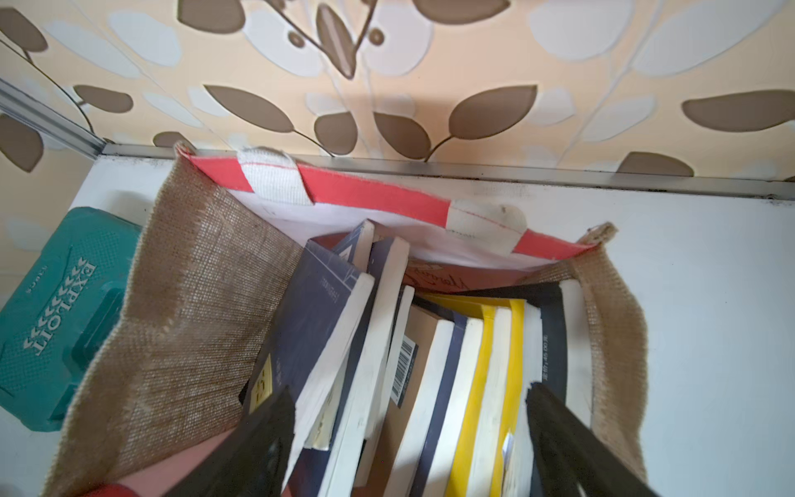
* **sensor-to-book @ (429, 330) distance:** 19.4 centimetres
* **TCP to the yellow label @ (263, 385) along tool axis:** 8.1 centimetres
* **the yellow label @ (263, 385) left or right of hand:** left
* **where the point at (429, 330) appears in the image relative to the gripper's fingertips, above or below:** above
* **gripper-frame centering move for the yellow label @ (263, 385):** 10.9 centimetres to the left; 9.7 centimetres down
